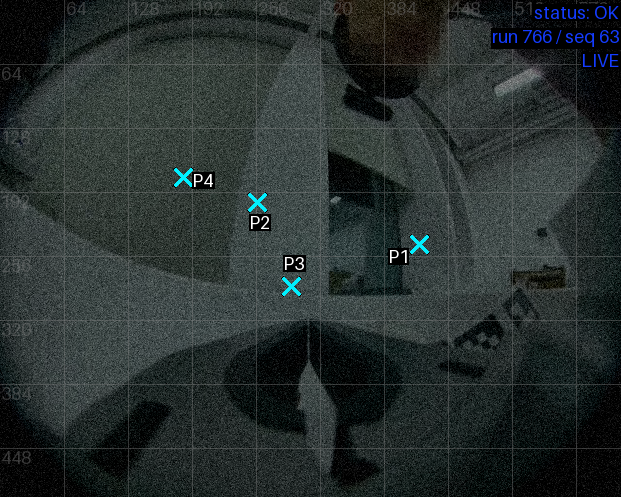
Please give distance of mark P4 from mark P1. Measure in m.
Around 1.348 meters, point to point.
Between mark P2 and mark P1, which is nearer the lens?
It looks like mark P2 is nearer.
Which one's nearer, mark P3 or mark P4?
Pretty sure it's mark P3.
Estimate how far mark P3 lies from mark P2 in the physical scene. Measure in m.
That's roughly 0.186 meters.
